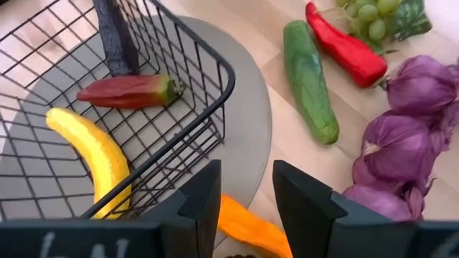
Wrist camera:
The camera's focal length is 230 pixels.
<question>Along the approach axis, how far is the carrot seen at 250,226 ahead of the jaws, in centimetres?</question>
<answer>I'd say 7.4 cm.</answer>
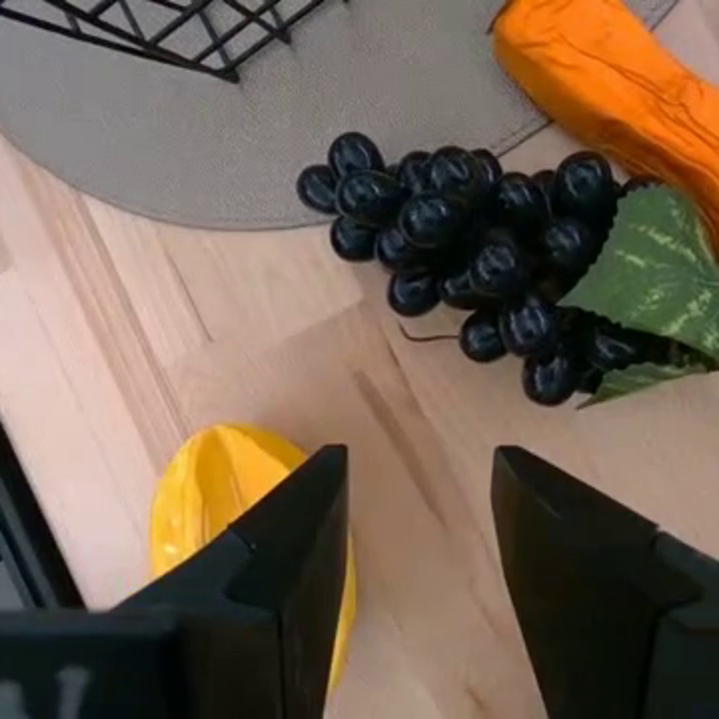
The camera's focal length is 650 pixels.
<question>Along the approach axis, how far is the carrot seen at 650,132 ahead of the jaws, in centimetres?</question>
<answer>I'd say 10.7 cm.</answer>
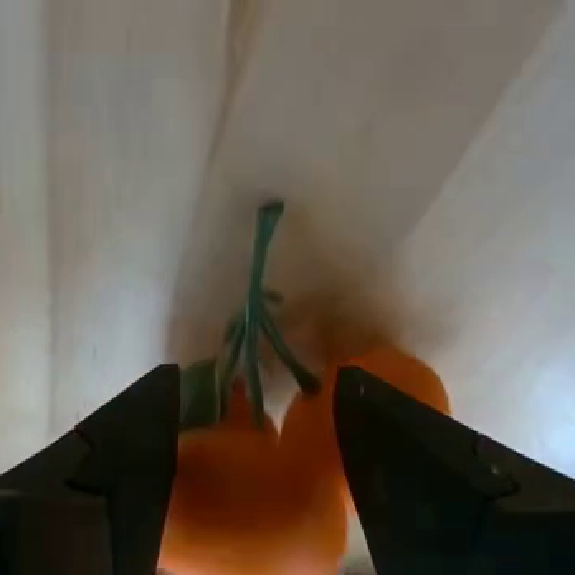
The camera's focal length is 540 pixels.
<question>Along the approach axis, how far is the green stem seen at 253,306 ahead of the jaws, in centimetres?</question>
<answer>I'd say 3.4 cm.</answer>
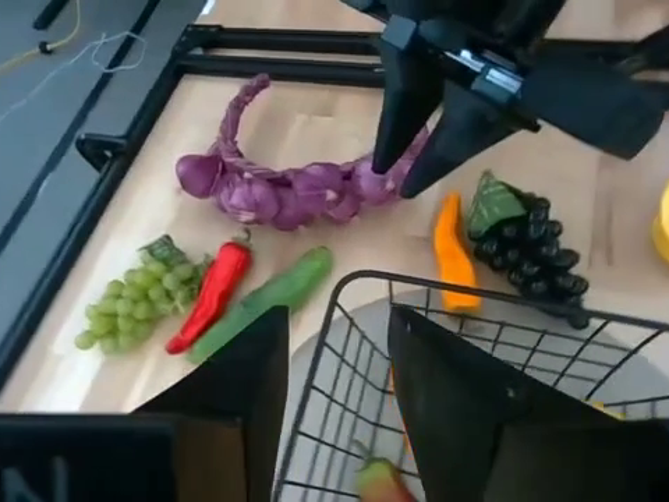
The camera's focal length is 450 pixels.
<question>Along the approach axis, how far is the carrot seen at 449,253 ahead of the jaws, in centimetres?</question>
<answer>I'd say 28.7 cm.</answer>
